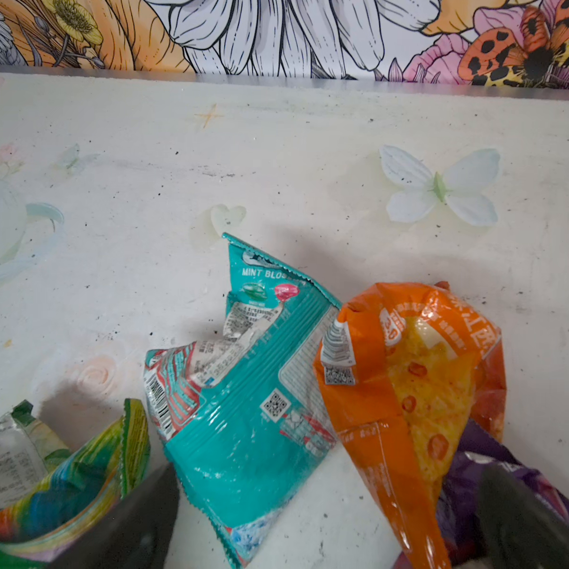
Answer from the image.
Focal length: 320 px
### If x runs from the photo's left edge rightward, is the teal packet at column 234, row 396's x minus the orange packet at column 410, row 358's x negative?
Yes

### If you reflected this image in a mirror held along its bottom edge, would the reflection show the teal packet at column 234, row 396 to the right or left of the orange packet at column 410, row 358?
Left

